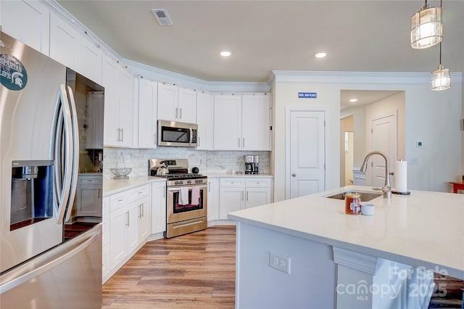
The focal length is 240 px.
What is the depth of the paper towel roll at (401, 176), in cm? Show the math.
Edges: (400, 159), (401, 193)
Actual span ≈ 30.7 cm
Span in pixels = √((401 − 400)² + (193 − 159)²) = 34 px
Depth = focal length × actual span / span in pixels = 240 × 30.7 / 34 = 216.7 cm
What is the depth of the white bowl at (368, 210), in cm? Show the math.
Edges: (360, 209), (374, 209)
Actual span ≈ 8.3 cm
Span in pixels = 374 − 360 = 14 px
Depth = focal length × actual span / span in pixels = 240 × 8.3 / 14 = 142.3 cm
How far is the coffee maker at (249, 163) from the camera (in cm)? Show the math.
Edges: (249, 154), (249, 174)
Actual span ≈ 37.2 cm
Span in pixels = 174 − 154 = 20 px
Depth = focal length × actual span / span in pixels = 240 × 37.2 / 20 = 446.4 cm
